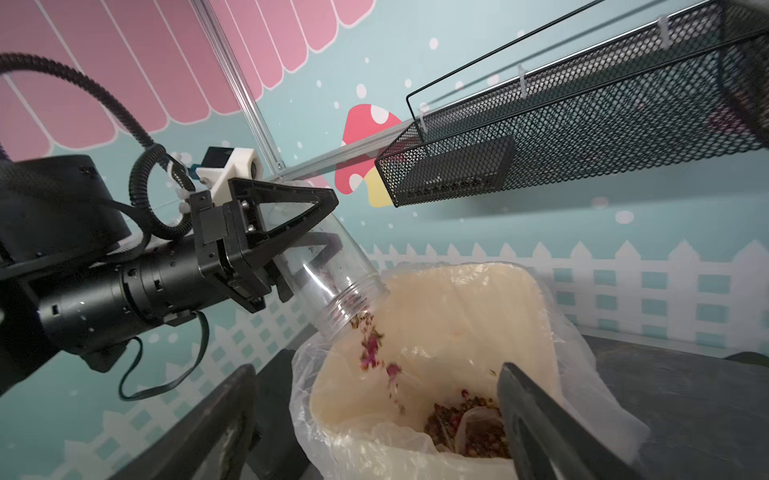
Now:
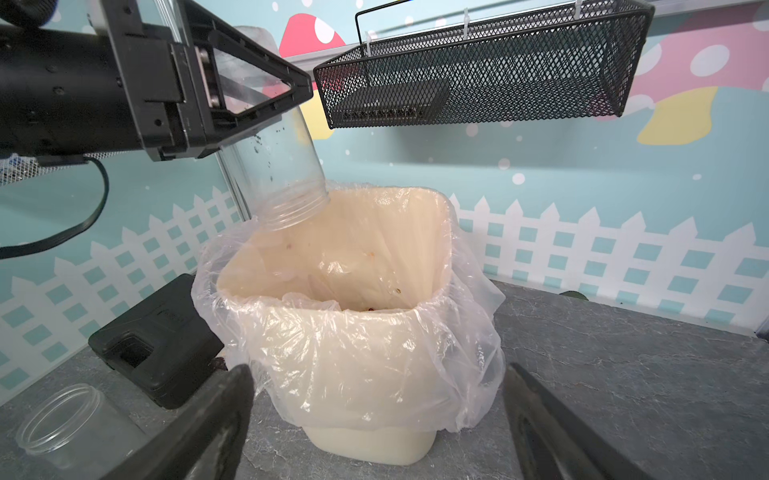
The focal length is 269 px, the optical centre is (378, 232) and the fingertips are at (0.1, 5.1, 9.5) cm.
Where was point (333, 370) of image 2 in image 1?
out of view
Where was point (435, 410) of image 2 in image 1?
out of view
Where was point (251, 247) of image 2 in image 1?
[335, 355]
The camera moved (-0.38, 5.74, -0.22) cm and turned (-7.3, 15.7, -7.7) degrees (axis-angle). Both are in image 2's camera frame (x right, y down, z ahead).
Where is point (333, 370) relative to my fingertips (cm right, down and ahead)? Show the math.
Match in image 1: out of view, so can't triangulate
Depth ≈ 17.7 cm
Right of the camera ≈ -3.0 cm
Down from the camera ≈ 8.5 cm
From the fingertips = (right, down, depth) − fingertips = (-3.0, 8.5, 17.7) − (0.1, 5.1, 9.5) = (-3.1, 3.4, 8.2) cm
Between the fingers? no
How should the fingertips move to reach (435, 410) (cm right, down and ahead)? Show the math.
Match in image 1: out of view, so can't triangulate
Depth ≈ 17.6 cm
Right of the camera ≈ 3.7 cm
Down from the camera ≈ 10.9 cm
From the fingertips = (right, down, depth) − fingertips = (3.7, 10.9, 17.6) − (0.1, 5.1, 9.5) = (3.6, 5.8, 8.1) cm
Between the fingers? no
